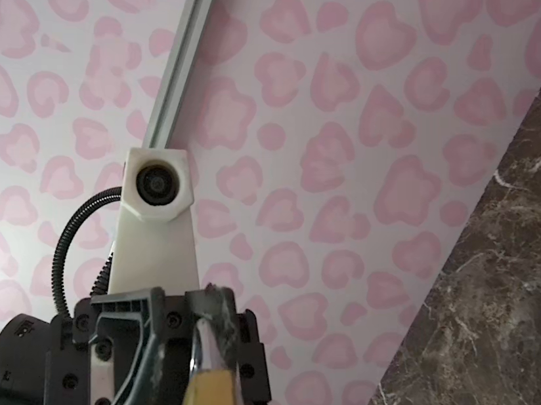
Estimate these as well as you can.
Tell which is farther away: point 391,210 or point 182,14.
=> point 391,210
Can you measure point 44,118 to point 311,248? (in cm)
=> 40.7
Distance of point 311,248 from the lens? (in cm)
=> 63.8
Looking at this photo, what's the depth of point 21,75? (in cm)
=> 57.4
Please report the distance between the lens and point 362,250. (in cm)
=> 64.1
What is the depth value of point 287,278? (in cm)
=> 64.3
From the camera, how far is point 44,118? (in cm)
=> 58.4
